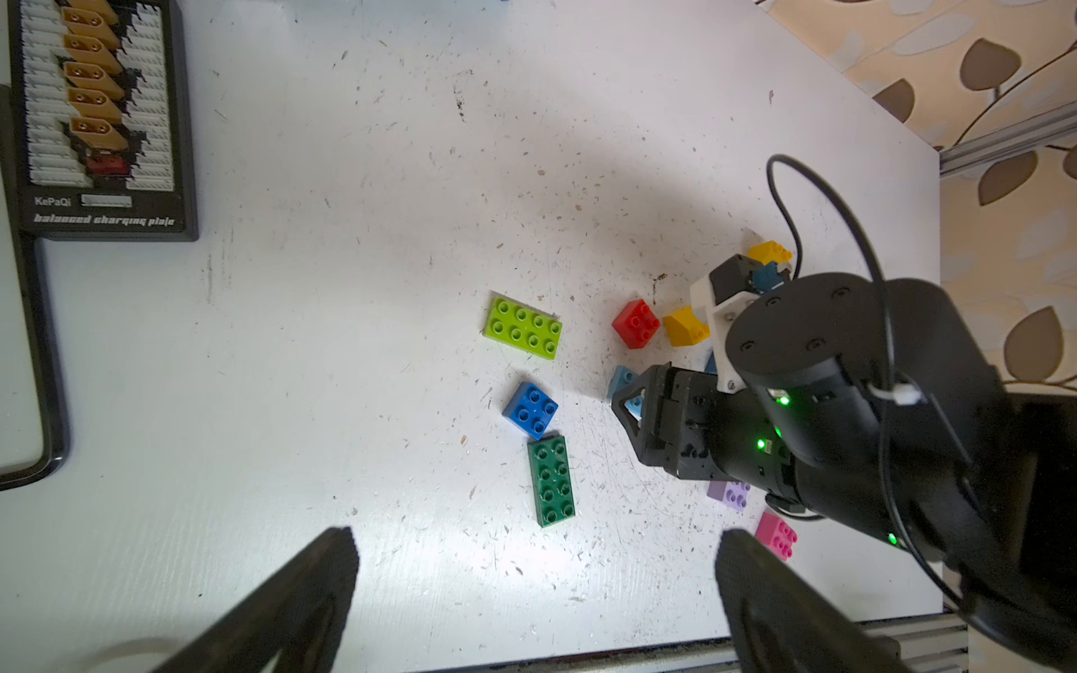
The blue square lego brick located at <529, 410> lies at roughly 298 millimetres from the camera.
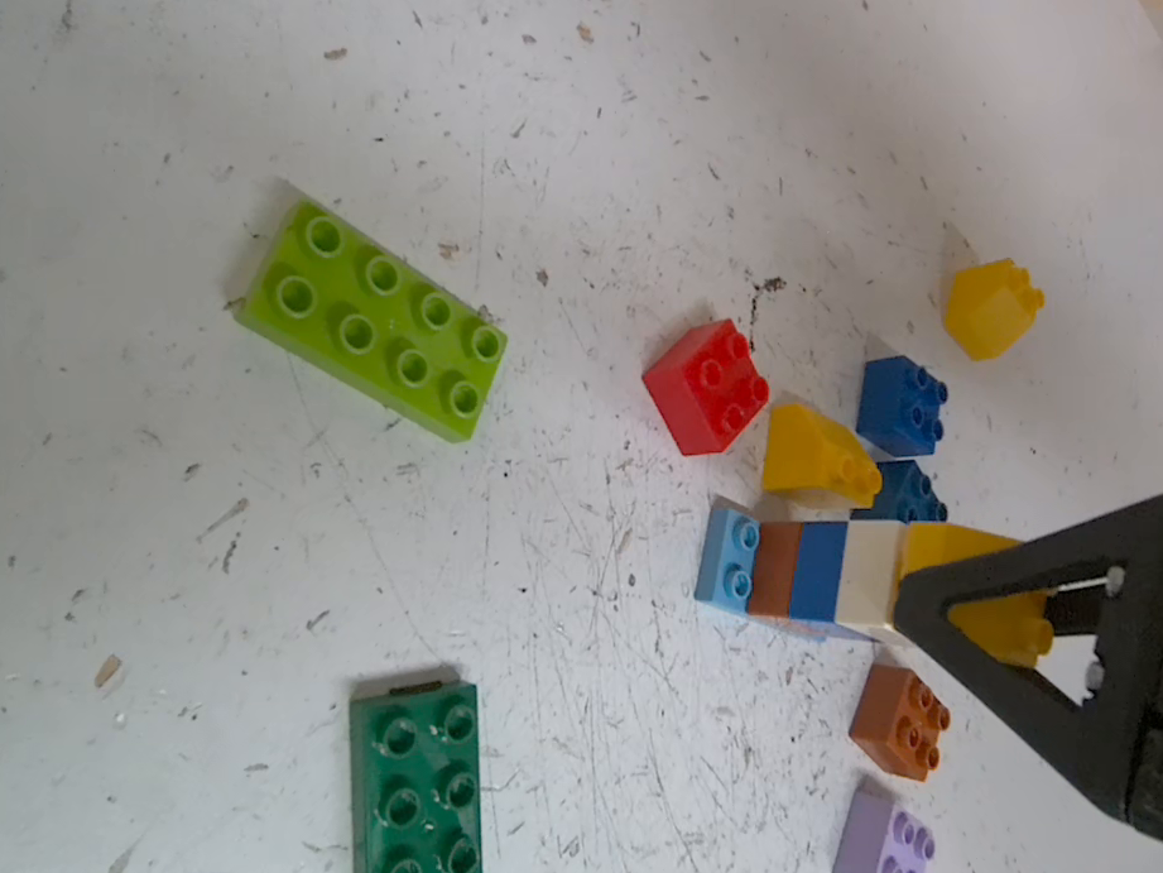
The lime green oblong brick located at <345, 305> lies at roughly 207 millimetres from the camera.
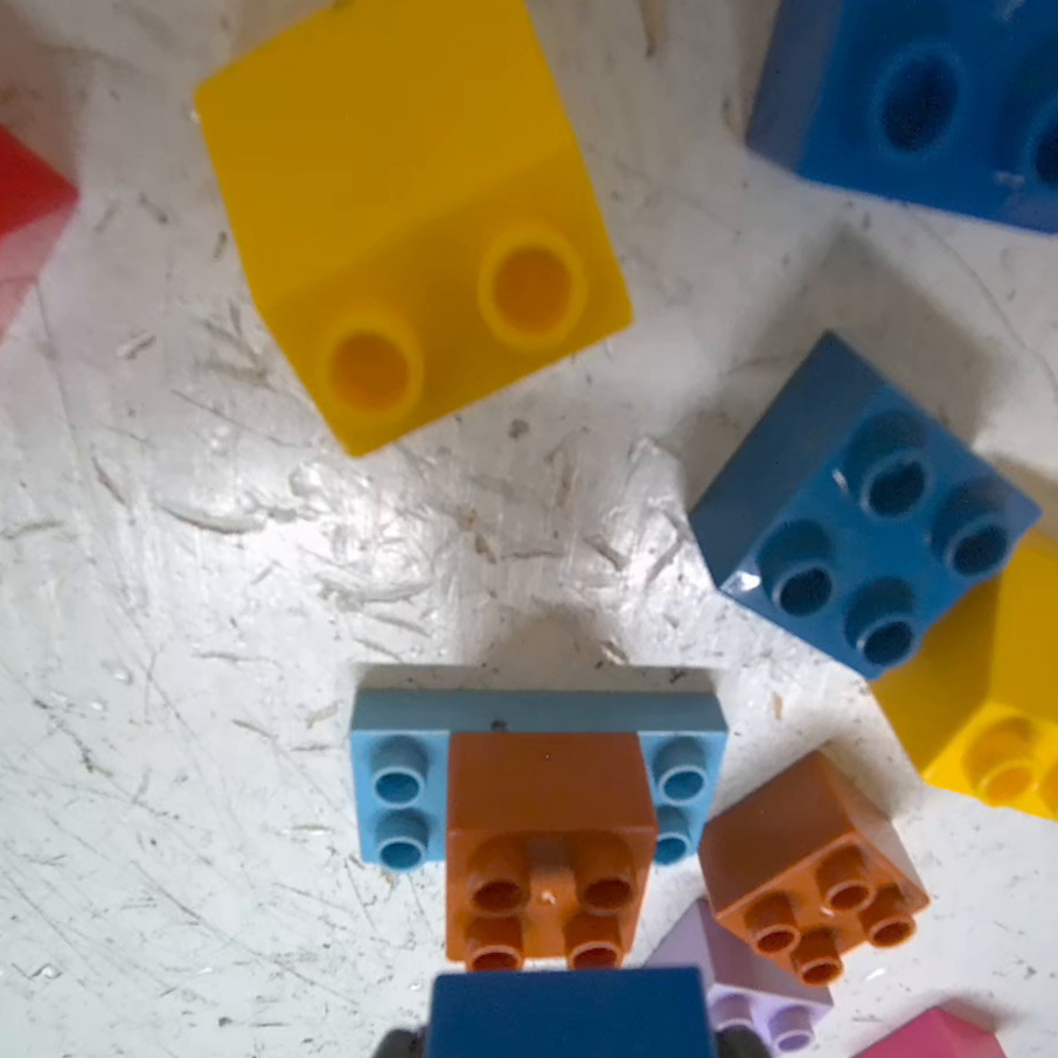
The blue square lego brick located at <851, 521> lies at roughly 99 millimetres from the camera.
